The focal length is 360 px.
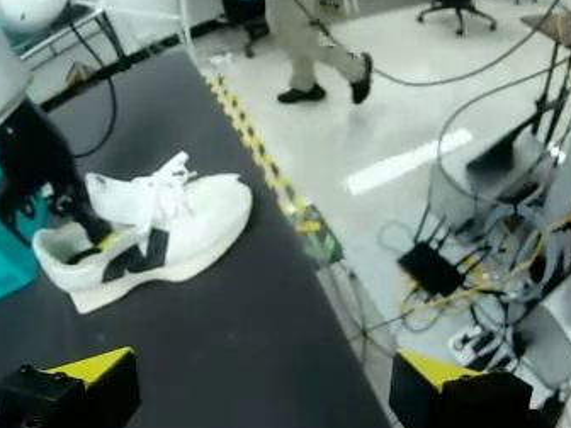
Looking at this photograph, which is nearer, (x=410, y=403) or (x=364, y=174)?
(x=410, y=403)

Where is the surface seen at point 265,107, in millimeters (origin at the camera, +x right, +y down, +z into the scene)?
(-109, -615, 2018)

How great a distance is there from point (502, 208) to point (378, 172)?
69.5 centimetres

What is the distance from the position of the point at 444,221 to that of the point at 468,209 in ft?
0.44

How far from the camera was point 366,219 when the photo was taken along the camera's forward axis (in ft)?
4.51

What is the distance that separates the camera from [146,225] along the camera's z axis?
0.39 metres

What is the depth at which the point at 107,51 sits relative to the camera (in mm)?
2774

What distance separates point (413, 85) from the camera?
1913 millimetres

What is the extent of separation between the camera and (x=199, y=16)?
2.95 meters

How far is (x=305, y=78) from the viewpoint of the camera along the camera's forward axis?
1830 mm

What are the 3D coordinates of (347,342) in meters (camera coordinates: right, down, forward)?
(0.064, 0.130, 0.344)

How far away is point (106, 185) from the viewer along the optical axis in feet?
1.18

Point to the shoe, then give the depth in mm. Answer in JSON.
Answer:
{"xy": [153, 235], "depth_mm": 397}

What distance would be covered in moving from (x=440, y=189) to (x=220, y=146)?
746 millimetres

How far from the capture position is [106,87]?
2.958 feet

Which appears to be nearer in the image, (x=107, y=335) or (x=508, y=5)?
(x=107, y=335)

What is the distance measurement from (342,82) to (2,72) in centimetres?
205.8

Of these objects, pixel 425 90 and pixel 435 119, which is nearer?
pixel 435 119
